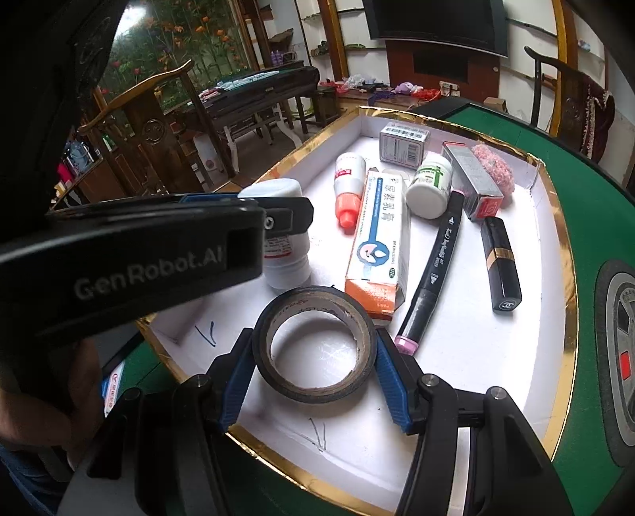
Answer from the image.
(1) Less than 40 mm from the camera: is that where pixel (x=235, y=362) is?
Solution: No
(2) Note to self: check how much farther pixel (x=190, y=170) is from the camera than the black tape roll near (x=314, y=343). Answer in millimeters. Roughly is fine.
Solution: 604
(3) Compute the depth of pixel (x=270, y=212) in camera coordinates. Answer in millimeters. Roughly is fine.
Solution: 95
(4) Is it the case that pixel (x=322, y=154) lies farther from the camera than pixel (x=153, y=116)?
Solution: No
